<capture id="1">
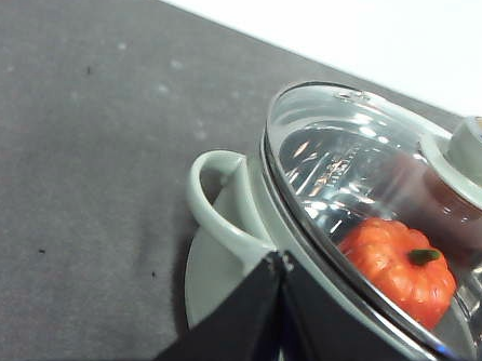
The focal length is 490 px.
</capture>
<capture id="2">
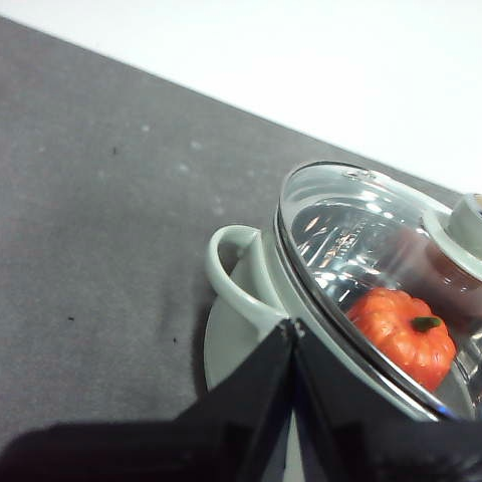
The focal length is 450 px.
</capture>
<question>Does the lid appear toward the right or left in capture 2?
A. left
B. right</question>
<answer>B</answer>
